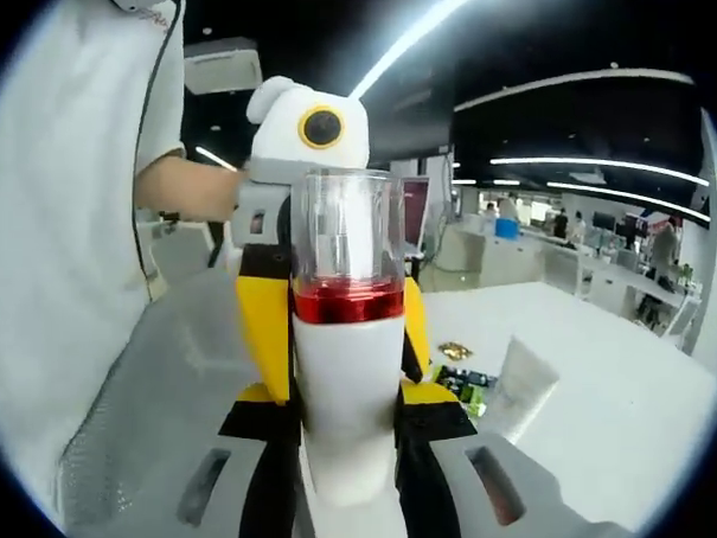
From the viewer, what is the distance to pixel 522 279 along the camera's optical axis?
2307 mm

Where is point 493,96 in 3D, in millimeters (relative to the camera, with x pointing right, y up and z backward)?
(1822, 2287, -2396)

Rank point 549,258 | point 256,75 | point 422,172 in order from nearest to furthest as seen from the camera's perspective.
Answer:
point 422,172
point 549,258
point 256,75

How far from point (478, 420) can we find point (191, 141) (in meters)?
5.986

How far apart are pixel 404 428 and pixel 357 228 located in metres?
0.066

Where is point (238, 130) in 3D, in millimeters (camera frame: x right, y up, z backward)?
(-2424, 2839, -4156)

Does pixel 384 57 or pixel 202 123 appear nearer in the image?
pixel 384 57

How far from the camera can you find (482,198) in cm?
483.9

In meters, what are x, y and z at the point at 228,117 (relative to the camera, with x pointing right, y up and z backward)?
(-2.351, 2.771, -3.523)

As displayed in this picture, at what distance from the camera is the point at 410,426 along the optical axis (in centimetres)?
7.0

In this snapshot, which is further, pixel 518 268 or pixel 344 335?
pixel 518 268

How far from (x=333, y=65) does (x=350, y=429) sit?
321.6 centimetres

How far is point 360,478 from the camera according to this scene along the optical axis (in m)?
0.082

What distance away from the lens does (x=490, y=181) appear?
4.707m

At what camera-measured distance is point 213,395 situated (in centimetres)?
29.4

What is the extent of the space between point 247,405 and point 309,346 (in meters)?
0.037

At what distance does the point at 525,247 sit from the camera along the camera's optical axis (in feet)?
7.615

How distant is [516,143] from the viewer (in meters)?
3.643

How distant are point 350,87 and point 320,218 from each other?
3.496m

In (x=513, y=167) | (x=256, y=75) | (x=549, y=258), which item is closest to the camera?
(x=549, y=258)

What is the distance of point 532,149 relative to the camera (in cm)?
359.0

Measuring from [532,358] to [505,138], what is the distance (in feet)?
16.266

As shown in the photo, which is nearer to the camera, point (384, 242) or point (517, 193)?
point (384, 242)
